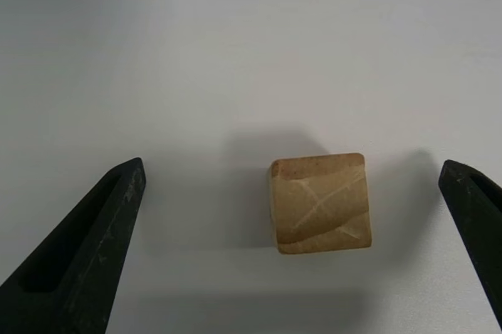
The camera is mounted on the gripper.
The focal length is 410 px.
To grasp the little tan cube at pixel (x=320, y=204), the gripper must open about 2.7 centimetres.
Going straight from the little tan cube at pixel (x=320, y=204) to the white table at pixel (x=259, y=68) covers 5.8 centimetres.
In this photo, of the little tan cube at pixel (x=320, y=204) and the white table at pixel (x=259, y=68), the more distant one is the white table.
